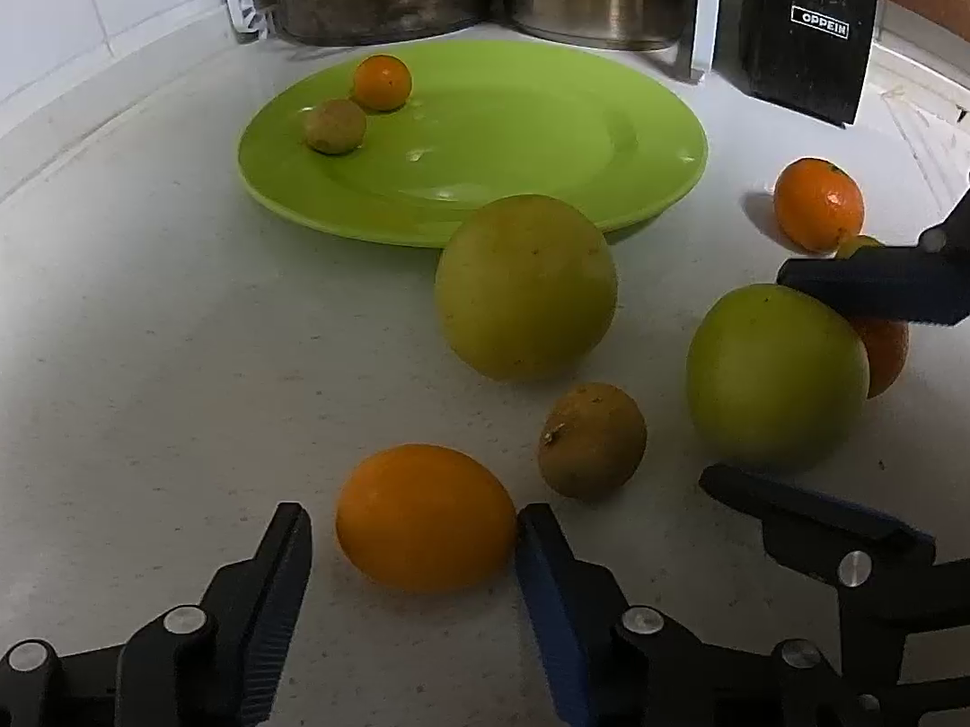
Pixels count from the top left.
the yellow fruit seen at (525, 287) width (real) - 0.048 meters
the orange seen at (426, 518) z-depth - 0.107 meters
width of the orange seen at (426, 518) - 0.038 meters
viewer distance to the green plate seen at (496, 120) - 0.261 meters
